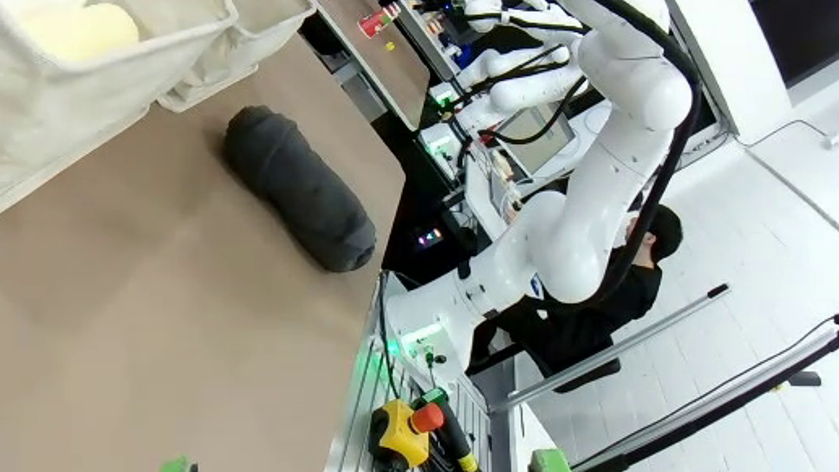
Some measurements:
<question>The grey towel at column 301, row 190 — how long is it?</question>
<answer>21.6 cm</answer>
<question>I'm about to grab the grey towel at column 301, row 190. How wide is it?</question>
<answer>7.5 cm</answer>
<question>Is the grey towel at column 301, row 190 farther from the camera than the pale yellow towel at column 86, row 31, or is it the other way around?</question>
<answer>The grey towel</answer>
